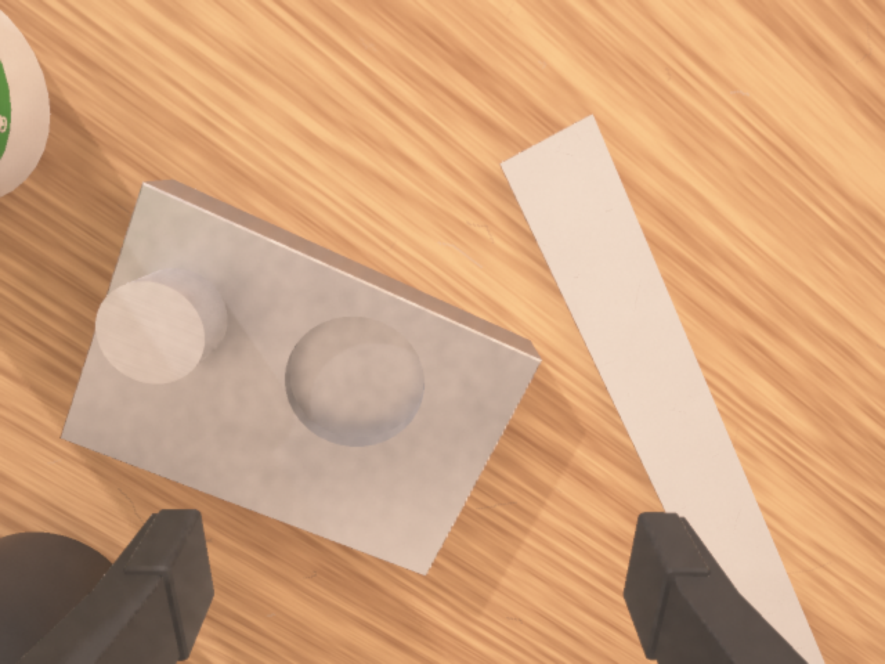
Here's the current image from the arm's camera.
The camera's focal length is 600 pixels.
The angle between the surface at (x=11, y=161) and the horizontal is 90 deg.
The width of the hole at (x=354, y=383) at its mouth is 4 centimeters.
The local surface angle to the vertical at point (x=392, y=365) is 90 deg.
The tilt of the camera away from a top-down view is 16 deg.
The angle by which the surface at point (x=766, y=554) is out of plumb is 90 deg.
